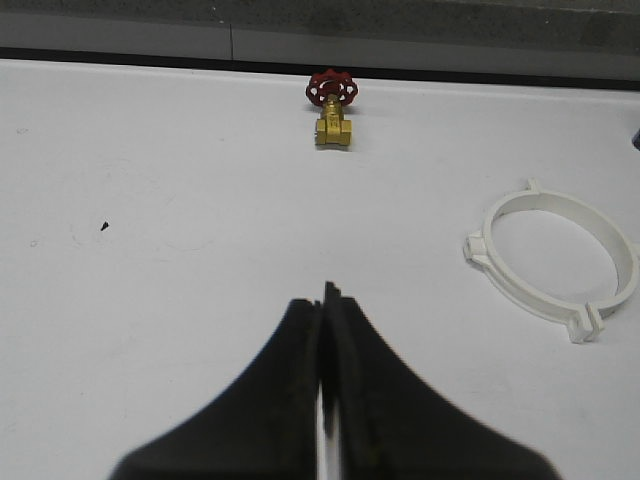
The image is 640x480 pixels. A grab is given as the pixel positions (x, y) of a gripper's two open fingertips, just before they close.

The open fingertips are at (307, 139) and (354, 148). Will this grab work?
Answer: Yes

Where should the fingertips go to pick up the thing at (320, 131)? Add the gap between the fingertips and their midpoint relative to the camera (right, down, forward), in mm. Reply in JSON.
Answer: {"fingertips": [[311, 112], [353, 117]], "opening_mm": 42, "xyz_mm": [12, -103, 488]}

